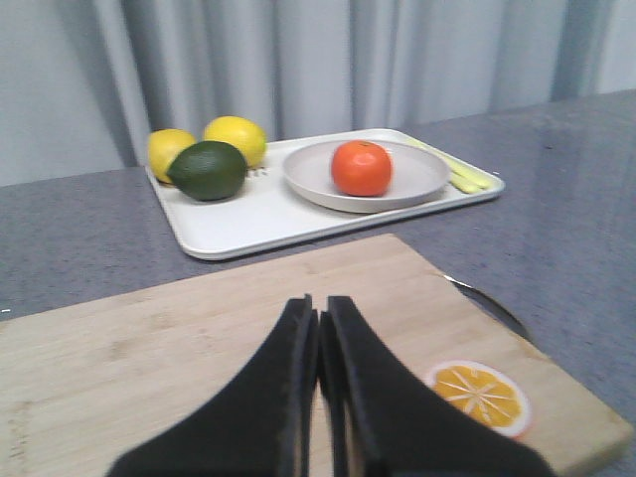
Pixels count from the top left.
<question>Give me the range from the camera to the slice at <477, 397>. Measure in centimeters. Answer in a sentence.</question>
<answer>From the viewpoint of this photo, the slice at <477, 397> is 28.1 cm away.</answer>
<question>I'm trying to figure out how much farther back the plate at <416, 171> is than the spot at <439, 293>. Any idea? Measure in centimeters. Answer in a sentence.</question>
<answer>The plate at <416, 171> sits deeper in the scene than the spot at <439, 293>, by 25.3 cm.</answer>
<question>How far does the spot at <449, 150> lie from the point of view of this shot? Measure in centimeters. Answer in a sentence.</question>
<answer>The range from the camera to the spot at <449, 150> is 72.1 cm.</answer>
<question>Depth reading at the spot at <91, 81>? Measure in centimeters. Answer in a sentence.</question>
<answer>The camera is separated from the spot at <91, 81> by 59.3 cm.</answer>
